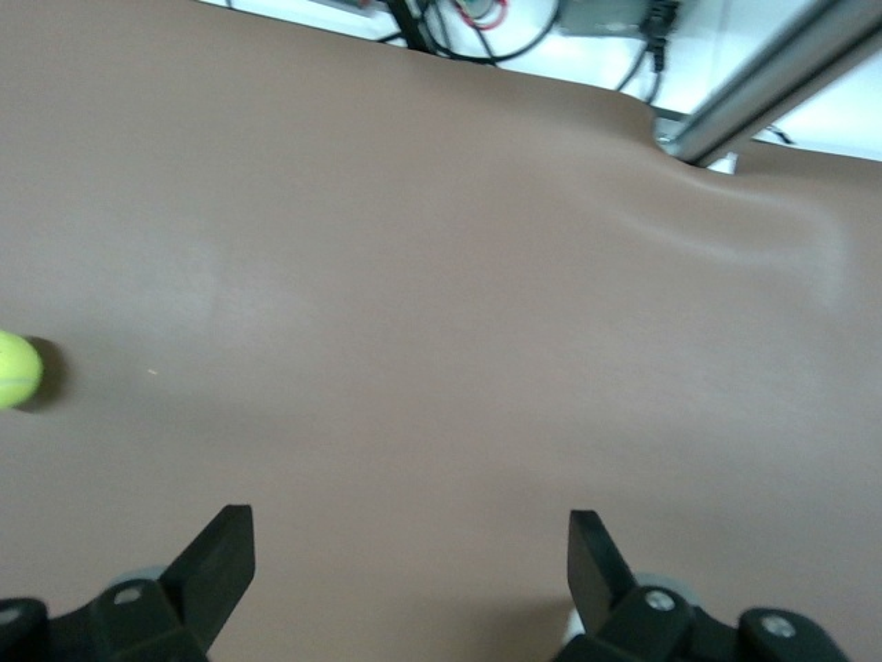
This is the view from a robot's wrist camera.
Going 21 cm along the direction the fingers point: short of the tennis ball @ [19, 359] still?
Yep
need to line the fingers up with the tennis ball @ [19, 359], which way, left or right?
left
